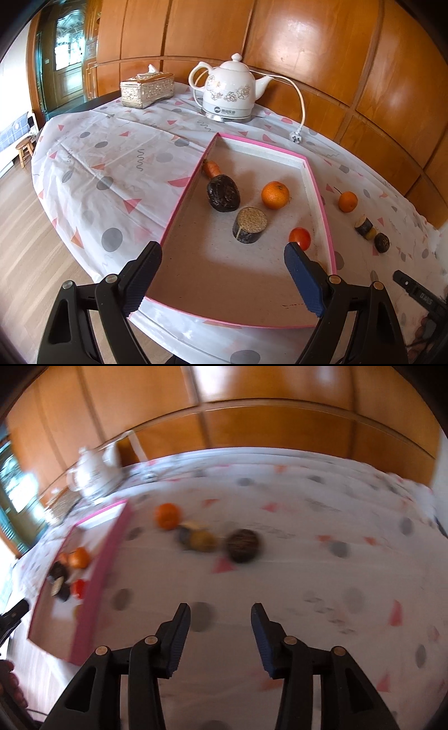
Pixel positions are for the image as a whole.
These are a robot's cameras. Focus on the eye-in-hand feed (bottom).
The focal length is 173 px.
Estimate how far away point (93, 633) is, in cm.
15.6
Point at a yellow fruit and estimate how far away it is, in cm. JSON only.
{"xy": [202, 540], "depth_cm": 19.4}
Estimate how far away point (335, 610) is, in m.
0.139
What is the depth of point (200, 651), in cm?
13.8
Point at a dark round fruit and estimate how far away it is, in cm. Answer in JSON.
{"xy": [243, 545], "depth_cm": 18.1}
